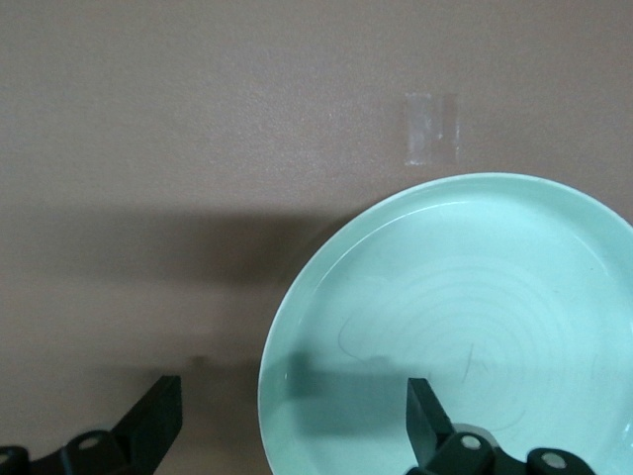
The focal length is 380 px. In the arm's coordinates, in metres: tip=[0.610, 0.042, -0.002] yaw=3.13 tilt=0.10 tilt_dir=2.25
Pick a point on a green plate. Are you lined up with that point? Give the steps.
Green plate: pixel (485, 284)
Spot straight below the gripper: (295, 383)
Gap right in the image ≈ 0.085 m
Gap up in the image ≈ 0.040 m
Image right, in the arm's axes = (cos(yaw), sin(yaw)) = (cos(3.13), sin(3.13)) = (-1.000, 0.012)
Image up, in the arm's axes = (-sin(yaw), cos(yaw)) = (-0.012, -1.000)
Move = gap right × image right + gap up × image up = 0.085 × (-1.000, 0.012) + 0.040 × (-0.012, -1.000) = (-0.085, -0.039) m
New position = tip + move = (0.610, 0.042) + (-0.085, -0.039) = (0.525, 0.003) m
Distance to move = √((-0.085)² + (-0.039)²) = 0.094 m
Lined up (within 0.02 m)? 0.094 ≥ 0.02, so no
